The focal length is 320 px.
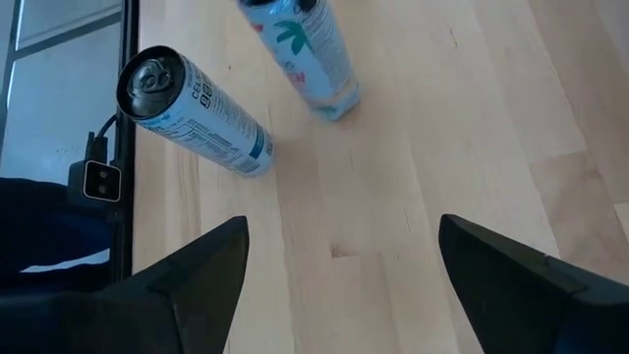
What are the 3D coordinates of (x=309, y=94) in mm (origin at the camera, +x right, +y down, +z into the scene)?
(-4, -72, 283)

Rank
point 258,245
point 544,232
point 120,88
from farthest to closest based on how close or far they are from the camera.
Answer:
point 258,245
point 544,232
point 120,88

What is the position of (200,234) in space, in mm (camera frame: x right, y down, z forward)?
(-126, 64, 356)

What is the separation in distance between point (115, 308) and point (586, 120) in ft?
1.176

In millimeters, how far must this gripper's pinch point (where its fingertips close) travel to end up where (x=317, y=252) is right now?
213

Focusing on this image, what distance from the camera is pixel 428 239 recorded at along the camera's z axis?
29.0cm

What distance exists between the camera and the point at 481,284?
0.085 meters

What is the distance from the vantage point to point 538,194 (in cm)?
27.4

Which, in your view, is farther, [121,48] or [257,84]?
[121,48]

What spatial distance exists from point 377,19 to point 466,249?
0.332m

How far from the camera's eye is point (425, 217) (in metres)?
0.295

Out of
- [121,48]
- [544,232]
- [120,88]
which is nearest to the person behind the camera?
[120,88]

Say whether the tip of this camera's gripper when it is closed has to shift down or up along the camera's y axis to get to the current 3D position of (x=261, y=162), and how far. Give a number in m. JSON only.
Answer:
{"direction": "up", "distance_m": 0.033}

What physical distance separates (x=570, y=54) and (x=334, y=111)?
0.730 feet

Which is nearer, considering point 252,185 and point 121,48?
point 252,185

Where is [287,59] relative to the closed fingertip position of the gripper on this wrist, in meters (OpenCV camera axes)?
(-0.030, -0.104, 0.126)

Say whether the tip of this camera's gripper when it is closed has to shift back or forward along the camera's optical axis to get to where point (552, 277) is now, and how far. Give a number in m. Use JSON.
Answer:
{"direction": "back", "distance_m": 0.045}

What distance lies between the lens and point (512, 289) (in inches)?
2.89

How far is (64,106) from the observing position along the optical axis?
147.2 cm

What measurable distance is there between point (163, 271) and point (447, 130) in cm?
29.6

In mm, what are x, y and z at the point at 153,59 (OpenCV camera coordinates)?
(-108, -79, 216)

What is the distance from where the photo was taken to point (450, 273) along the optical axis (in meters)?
0.100

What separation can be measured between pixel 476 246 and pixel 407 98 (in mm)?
264

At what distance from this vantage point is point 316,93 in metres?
0.280

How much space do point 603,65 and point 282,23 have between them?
11.39 inches

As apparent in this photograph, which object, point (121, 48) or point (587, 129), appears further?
point (121, 48)

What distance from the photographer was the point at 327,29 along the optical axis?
225 mm
